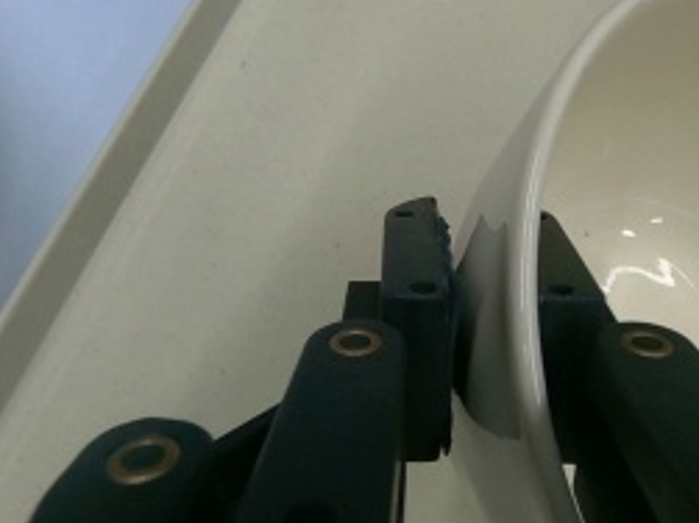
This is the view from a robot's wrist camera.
the spot at (126, 276) depth value (mm): 180
less depth (the spot at (675, 184) vs the spot at (96, 151)): spot at (675, 184)
the spot at (650, 407) distance from lens (mm): 59
distance from camera to the spot at (438, 87) (mm): 201
